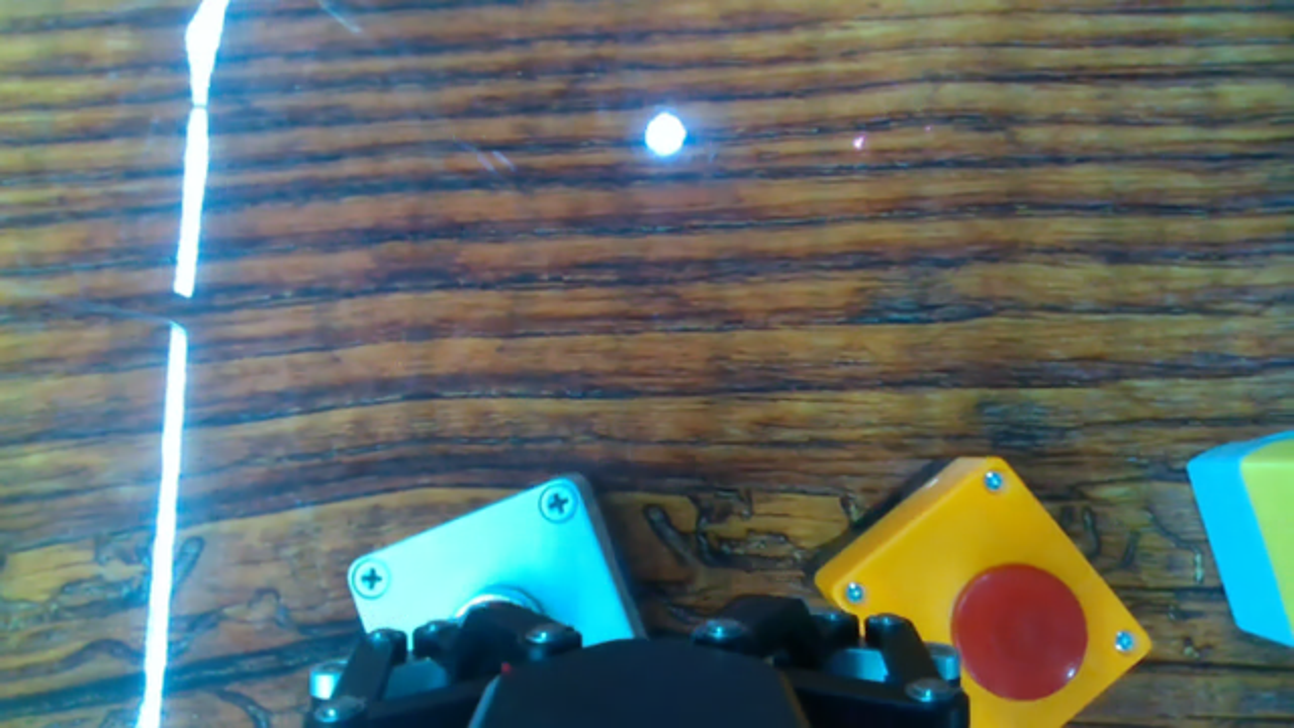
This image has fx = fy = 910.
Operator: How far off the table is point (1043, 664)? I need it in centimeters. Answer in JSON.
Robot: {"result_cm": 8.8}
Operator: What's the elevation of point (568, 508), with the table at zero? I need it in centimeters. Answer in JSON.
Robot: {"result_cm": 8.4}
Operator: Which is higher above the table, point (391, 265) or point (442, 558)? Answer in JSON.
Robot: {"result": "point (442, 558)"}
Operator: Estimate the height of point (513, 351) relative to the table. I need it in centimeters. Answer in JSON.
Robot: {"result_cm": 0.0}
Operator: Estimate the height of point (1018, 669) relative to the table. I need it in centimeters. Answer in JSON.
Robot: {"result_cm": 8.8}
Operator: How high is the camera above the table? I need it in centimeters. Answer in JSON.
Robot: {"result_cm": 36.5}
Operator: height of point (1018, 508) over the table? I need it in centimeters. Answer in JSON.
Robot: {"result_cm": 6.5}
